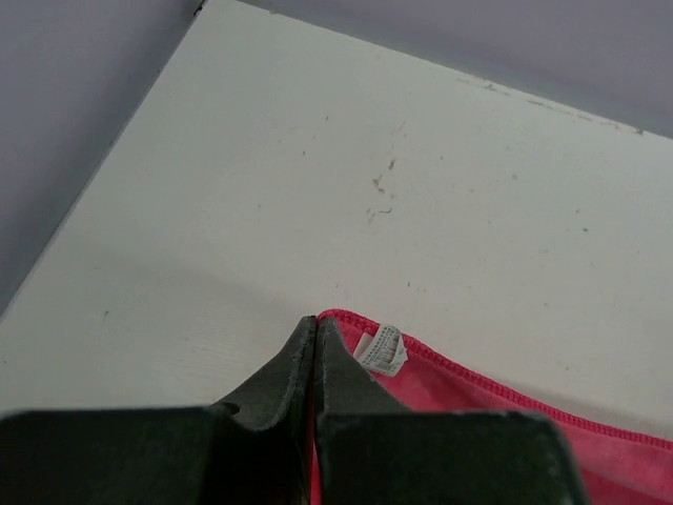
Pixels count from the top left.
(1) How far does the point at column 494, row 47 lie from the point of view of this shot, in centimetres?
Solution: The point at column 494, row 47 sits about 58.6 cm away.
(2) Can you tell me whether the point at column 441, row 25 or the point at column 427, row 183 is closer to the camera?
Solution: The point at column 427, row 183 is nearer the lens.
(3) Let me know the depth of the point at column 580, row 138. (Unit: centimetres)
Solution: Looks like 57.1 cm.
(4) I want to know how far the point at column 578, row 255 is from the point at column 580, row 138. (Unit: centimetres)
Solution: That's roughly 19.0 cm.
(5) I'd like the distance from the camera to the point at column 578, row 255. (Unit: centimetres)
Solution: Close to 48.9 cm.
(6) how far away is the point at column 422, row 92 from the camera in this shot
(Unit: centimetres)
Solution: That's 56.1 cm.
